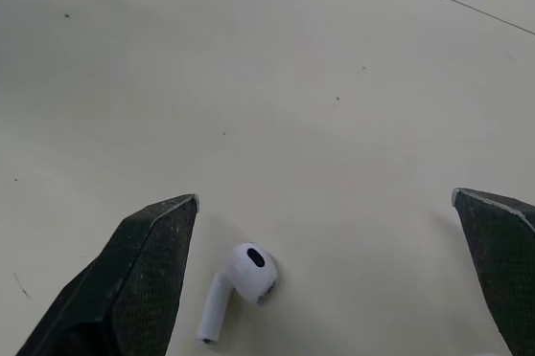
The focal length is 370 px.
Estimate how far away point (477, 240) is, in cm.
9.1
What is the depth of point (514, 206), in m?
0.08
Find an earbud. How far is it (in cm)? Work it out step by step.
Position in the image: (250, 270)
Edge pixels: (202, 340), (265, 251)
Size in pixels = sqrt((265 - 202)^2 + (340 - 251)^2) = 109 px
Real size ≈ 3.3 cm
Depth = focal length * real size / size in pixels = 370 * 3.3 / 109 = 11.2 cm
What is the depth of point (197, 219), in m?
0.13
